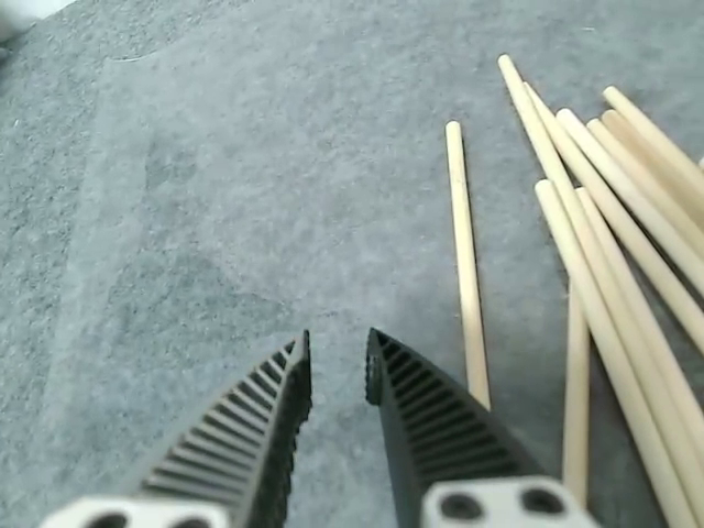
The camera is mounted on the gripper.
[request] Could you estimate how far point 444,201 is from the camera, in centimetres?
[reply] 18.1
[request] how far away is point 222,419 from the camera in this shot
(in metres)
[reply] 0.096
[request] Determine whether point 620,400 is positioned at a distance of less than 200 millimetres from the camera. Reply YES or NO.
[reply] YES
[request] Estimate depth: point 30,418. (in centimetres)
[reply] 21.4
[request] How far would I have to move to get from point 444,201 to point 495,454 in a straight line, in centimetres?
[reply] 11.0
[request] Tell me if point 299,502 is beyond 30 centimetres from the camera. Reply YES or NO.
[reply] NO
